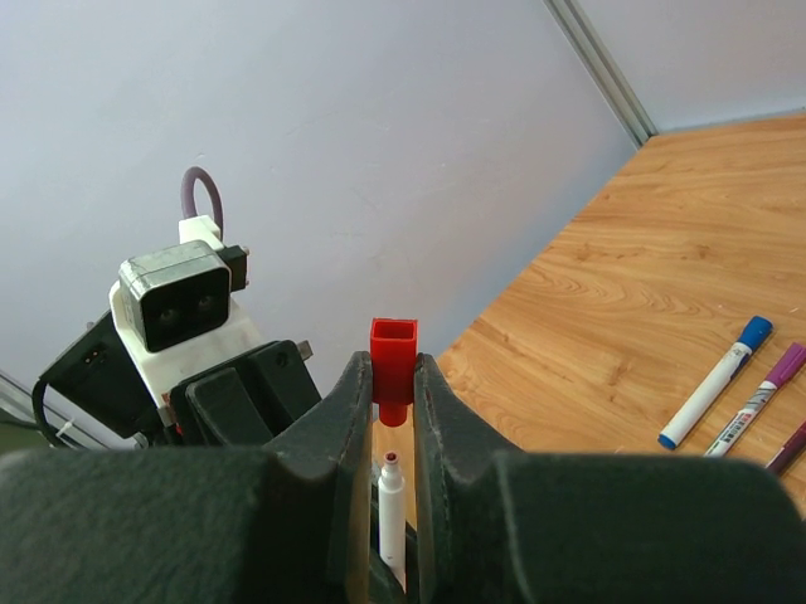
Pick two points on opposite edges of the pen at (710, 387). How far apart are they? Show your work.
True size ≈ 14.2 cm
Endpoints: (664, 445), (765, 320)
Apparent size = √((765 − 664)² + (445 − 320)²) = 161 px
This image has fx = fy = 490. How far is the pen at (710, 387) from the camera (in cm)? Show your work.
Distance = focal length × true size / apparent size = 490 × 14.2 / 161 = 43.2 cm
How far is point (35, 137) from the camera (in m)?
0.651
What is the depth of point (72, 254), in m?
0.690
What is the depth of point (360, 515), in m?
0.086
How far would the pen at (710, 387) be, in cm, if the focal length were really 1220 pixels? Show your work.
Distance = focal length × true size / apparent size = 1220 × 14.2 / 161 = 107.6 cm
